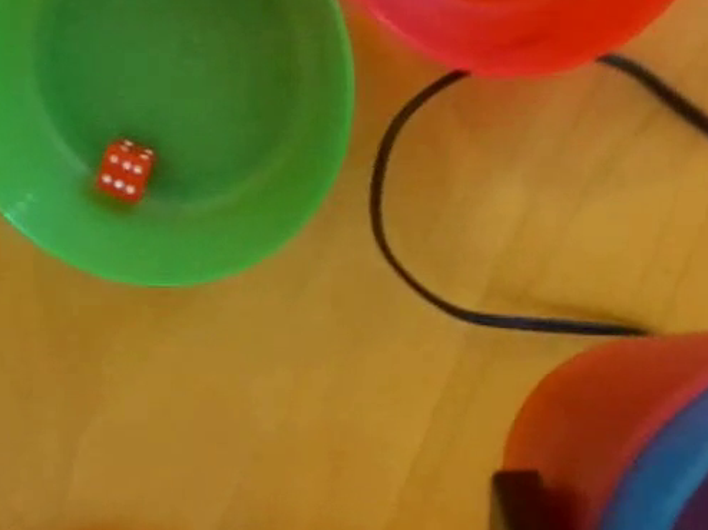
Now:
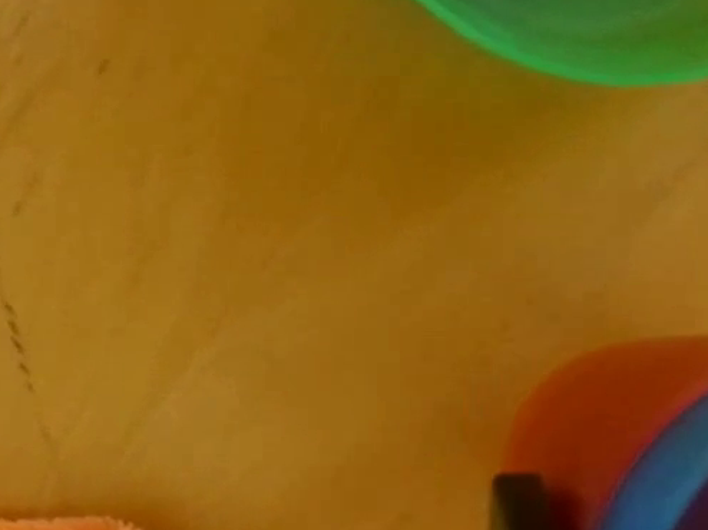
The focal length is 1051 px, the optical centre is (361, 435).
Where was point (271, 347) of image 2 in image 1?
[120, 426]
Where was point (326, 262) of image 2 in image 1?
[130, 371]
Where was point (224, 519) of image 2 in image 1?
[135, 526]
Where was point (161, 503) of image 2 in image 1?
[96, 529]
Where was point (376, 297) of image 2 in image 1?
[167, 380]
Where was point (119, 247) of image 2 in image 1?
[10, 401]
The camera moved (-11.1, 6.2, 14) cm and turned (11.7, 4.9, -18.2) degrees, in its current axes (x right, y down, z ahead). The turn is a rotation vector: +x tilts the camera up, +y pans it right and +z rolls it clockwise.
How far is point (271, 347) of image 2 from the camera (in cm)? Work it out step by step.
In image 1: (120, 426)
Lens distortion: small
Without the rotation = (120, 426) rotated by (-11.7, -4.9, 18.2) degrees = (2, 549)
Parallax in x = 2 − 271 = -269 px
Pixels from centre = 2 − 361 = -359 px
Depth = (focal length × move right − pixels from centre × move ahead) / parallax = (1051 × (-11.1) − (-359) × 14) / (-269) = (-11666.1 − (-5026)) / (-269) = -6640.1 / (-269) = 24.7 cm
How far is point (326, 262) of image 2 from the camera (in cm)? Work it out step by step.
In image 1: (130, 371)
Lens distortion: small
Without the rotation = (130, 371) rotated by (-11.7, -4.9, 18.2) degrees = (33, 499)
Parallax in x = 33 − 326 = -293 px
Pixels from centre = 33 − 361 = -328 px
Depth = (focal length × move right − pixels from centre × move ahead) / parallax = (1051 × (-11.1) − (-328) × 14) / (-293) = (-11666.1 − (-4592)) / (-293) = -7074.1 / (-293) = 24.1 cm
